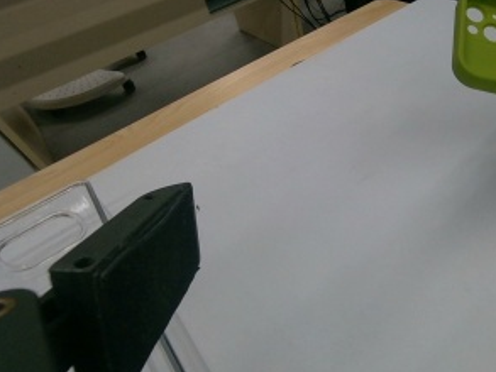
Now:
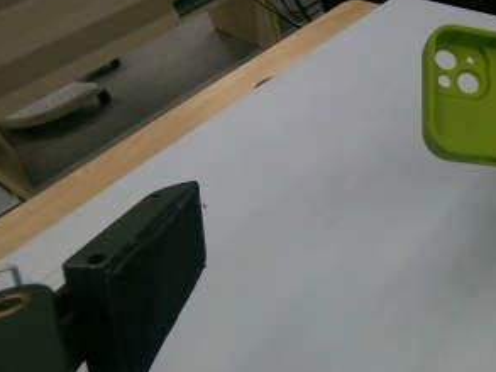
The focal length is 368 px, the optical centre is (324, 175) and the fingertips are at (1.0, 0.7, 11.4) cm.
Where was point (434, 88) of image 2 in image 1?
[463, 33]
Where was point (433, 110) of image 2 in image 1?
[462, 48]
